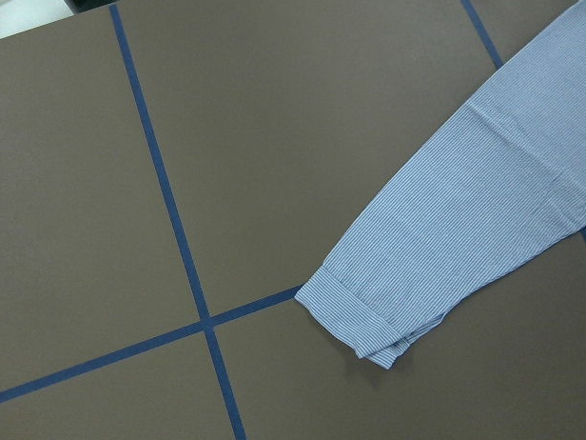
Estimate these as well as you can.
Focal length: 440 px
> Tell me the distance from the viewpoint to the spot at pixel (188, 43). Measure in centimetres.
About 52.1 cm.
> From this vantage point, how far off is the spot at pixel (258, 164)? Measure in centimetres.
About 48.5 cm.
> 83 cm — is the spot at pixel (406, 292) closer than that to the camera? True or false?
True.
> The spot at pixel (340, 408) is less than 32 cm from camera, true? True or false?
False.
> distance the spot at pixel (52, 237) and the spot at pixel (258, 164)
Measure in centimetres.
About 23.2 cm.
